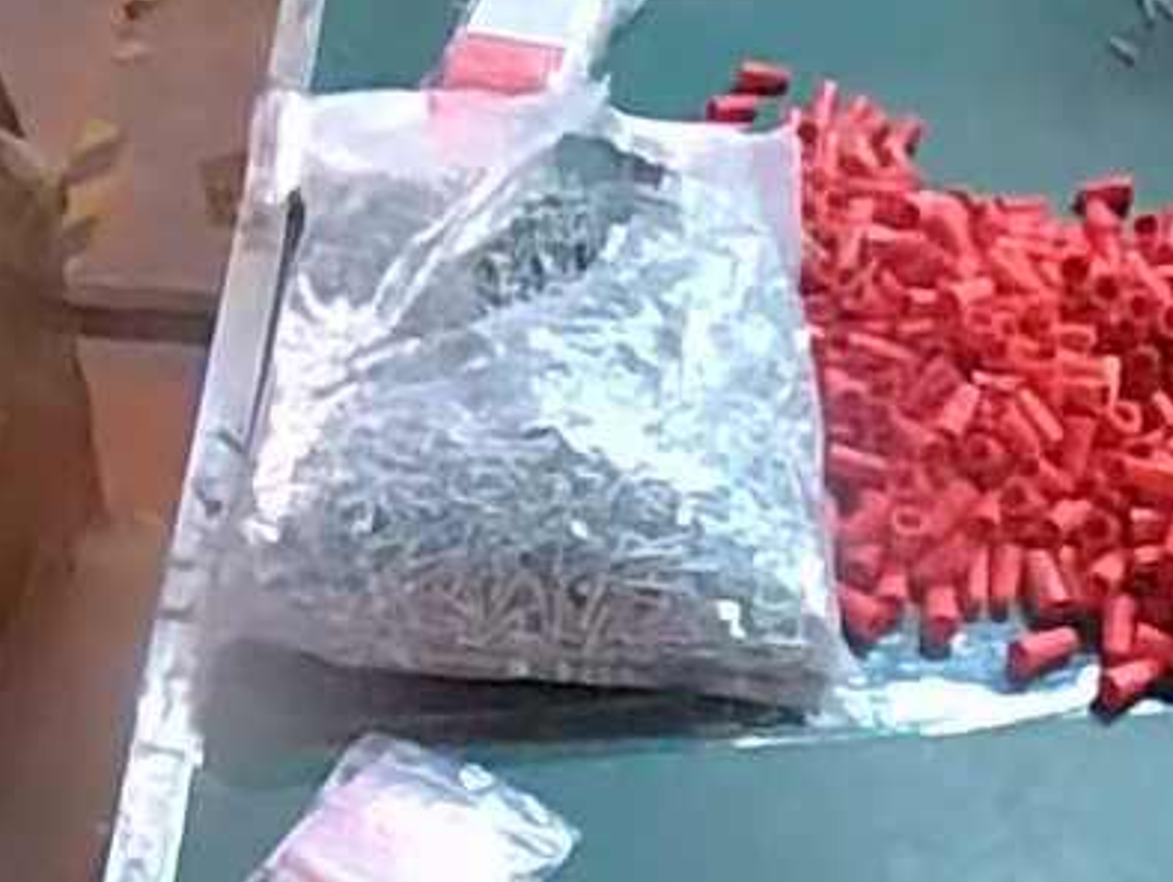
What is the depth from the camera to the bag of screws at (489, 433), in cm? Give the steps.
Edges: (207, 624), (840, 624)
Actual size parallel to the image plane ≈ 22.5 cm
Size in pixels = 840 - 207 = 633 px
Focal length ≈ 1890 px
Depth = focal length · actual size / size in pixels = 1890 · 22.5 / 633 = 67.2 cm
